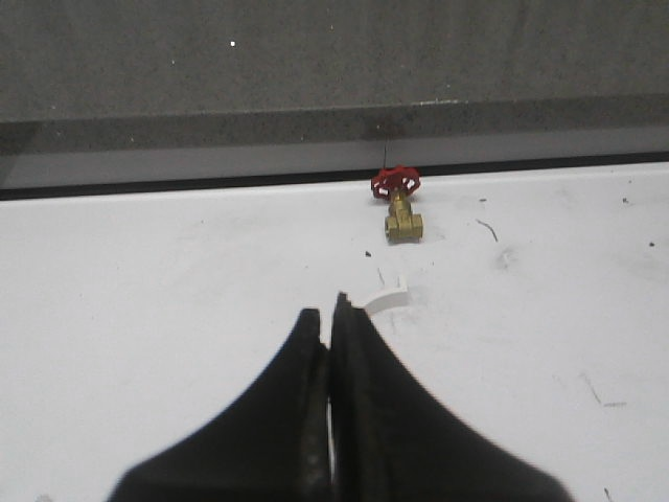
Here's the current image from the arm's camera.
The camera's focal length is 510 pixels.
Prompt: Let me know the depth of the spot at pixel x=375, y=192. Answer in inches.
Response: 20.9

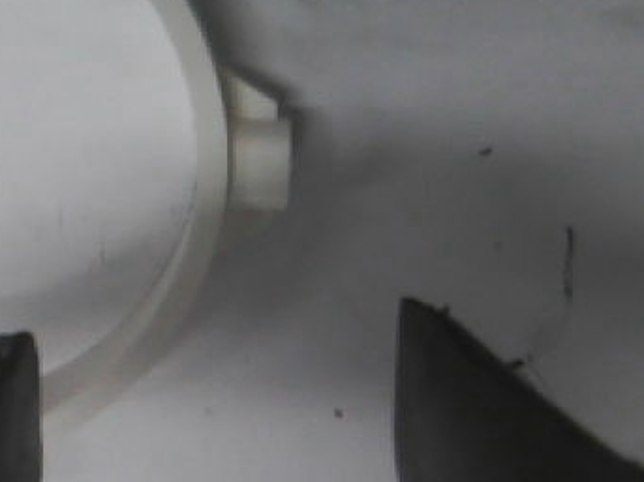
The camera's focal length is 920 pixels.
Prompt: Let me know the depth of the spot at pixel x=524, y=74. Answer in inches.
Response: 7.5

